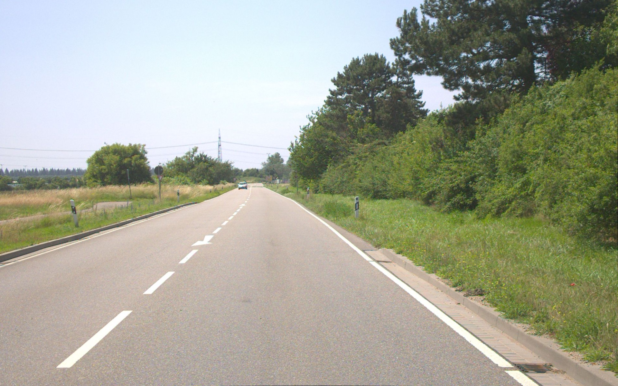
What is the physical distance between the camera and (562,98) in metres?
37.3

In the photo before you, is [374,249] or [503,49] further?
[503,49]

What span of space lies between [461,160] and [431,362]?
100 feet

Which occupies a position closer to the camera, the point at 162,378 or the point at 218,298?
the point at 162,378

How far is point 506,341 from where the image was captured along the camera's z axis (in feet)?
34.6

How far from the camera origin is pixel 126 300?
1457cm

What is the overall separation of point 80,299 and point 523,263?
717 cm

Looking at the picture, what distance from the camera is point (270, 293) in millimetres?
15186

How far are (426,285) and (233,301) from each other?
11.1 ft

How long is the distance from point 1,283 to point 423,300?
7596 millimetres

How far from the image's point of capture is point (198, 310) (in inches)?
521

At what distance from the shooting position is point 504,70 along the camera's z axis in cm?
4088

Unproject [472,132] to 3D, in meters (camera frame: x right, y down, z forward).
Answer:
(6.60, -2.23, 43.82)

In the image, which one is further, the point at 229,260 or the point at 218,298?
the point at 229,260

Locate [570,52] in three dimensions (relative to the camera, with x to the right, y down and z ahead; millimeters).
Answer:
(10188, -5268, 42675)

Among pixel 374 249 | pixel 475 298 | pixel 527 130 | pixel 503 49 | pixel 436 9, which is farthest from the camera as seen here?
pixel 436 9

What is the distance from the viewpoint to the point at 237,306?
537 inches

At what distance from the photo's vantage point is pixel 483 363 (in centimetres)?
941

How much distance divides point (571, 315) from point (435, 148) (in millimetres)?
39546

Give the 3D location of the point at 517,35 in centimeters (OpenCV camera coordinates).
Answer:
(778, -566, 4078)

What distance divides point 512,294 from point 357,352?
10.2ft

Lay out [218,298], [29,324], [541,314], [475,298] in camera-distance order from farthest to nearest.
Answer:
[218,298]
[475,298]
[29,324]
[541,314]

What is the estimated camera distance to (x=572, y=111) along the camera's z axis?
3326cm
